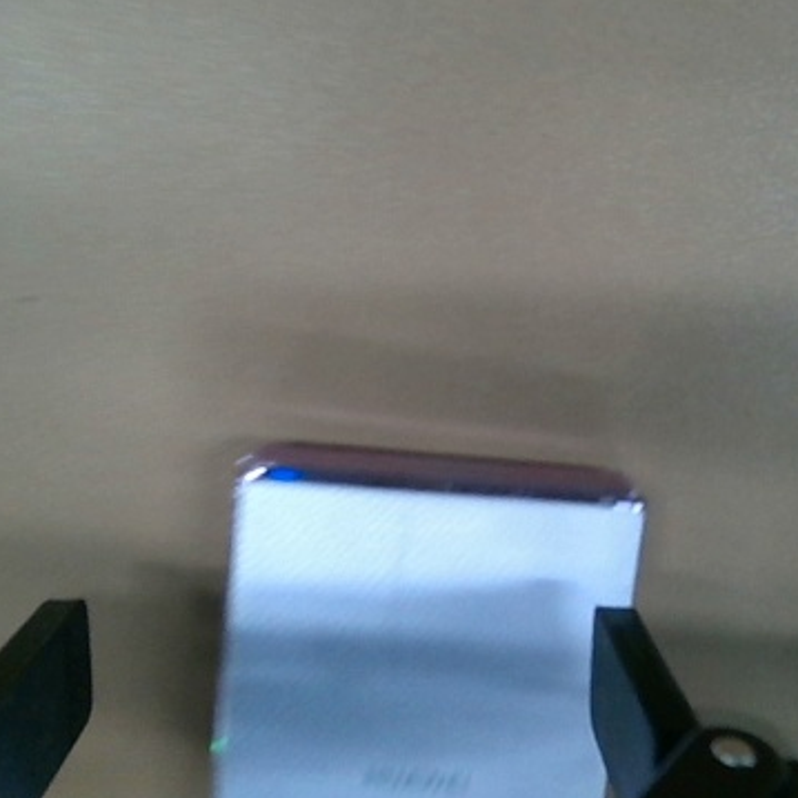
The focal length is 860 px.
Query: The gripper tips — how far from the phone? I need it in inches.
Result: 0.6
